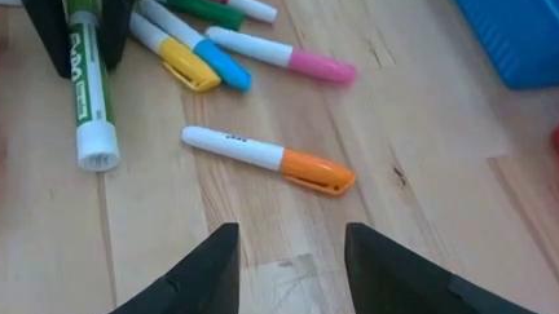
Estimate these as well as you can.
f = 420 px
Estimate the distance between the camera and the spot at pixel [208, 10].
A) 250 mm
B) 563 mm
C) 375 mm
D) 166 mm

A)

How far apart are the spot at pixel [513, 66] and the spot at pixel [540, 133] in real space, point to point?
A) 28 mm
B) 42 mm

B)

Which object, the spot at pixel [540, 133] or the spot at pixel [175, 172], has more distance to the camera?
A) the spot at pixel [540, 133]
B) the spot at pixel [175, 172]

A)

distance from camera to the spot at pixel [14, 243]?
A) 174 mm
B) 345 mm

A)

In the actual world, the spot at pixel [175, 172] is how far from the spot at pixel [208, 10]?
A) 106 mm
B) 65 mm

A)

